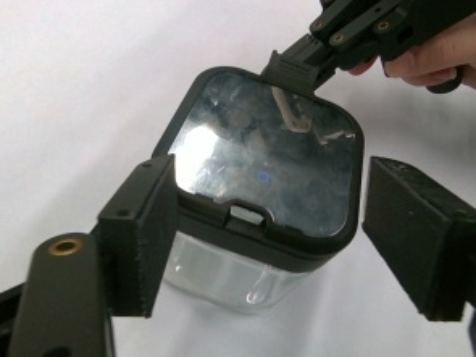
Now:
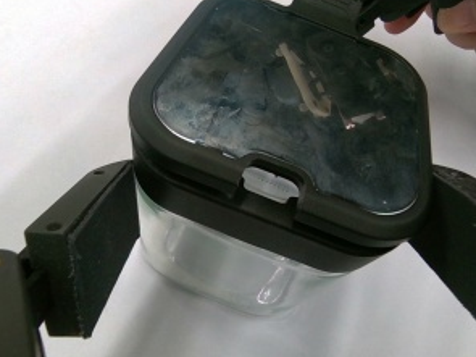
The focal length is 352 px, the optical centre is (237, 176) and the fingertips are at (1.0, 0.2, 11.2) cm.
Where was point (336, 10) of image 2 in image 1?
[299, 75]
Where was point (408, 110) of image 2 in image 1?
[346, 158]
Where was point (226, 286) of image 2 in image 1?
[220, 289]
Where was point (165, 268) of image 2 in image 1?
[171, 276]
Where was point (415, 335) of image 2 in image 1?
[377, 327]
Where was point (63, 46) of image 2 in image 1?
[77, 90]
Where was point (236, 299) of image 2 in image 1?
[228, 300]
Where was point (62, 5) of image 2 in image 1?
[74, 54]
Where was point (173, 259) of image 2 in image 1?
[177, 269]
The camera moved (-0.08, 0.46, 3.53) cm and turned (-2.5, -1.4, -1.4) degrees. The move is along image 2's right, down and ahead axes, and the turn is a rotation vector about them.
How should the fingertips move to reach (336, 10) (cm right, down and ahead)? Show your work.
Same point in image 1: (299, 75)
Lens distortion: small
With the camera's turn undone = (299, 75) rotated by (2.5, 1.4, 1.4) degrees = (312, 59)
Disparity in y = 59 − 10 = 49 px
Pixels from centre = 59 − 176 = -117 px
Depth = (focal length × move down − pixels from centre × move ahead) ÷ disparity = (352 × 0.46 − (-117) × 3.53) ÷ 49 = (161.92 − (-413.01)) ÷ 49 = 574.93 ÷ 49 = 11.7 cm
Right of the camera = (x − centre x) × depth ÷ focal length = (336 − 237) × 11.7 ÷ 352 = 3.3 cm
Down from the camera = (y − centre y) × depth ÷ focal length = (10 − 176) × 11.7 ÷ 352 = -5.5 cm
From the fingertips = (right, down, depth) − fingertips = (3.3, -5.5, 11.7) − (1.0, 0.2, 11.2) = (2.3, -5.7, 0.5) cm
Between the fingers? no
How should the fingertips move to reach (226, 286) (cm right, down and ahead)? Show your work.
Same point in image 1: (220, 289)
Lens distortion: small
With the camera's turn undone = (220, 289) rotated by (2.5, 1.4, 1.4) degrees = (226, 272)
Disparity in y = 272 − 286 = -14 px
Pixels from centre = 272 − 176 = 96 px
Depth = (focal length × move down − pixels from centre × move ahead) ÷ disparity = (352 × 0.46 − 96 × 3.53) ÷ (-14) = (161.92 − 338.88) ÷ (-14) = -176.96 ÷ (-14) = 12.6 cm
Right of the camera = (x − centre x) × depth ÷ focal length = (226 − 237) × 12.6 ÷ 352 = -0.4 cm
Down from the camera = (y − centre y) × depth ÷ focal length = (286 − 176) × 12.6 ÷ 352 = 3.9 cm
From the fingertips = (right, down, depth) − fingertips = (-0.4, 3.9, 12.6) − (1.0, 0.2, 11.2) = (-1.4, 3.7, 1.4) cm
Between the fingers? no
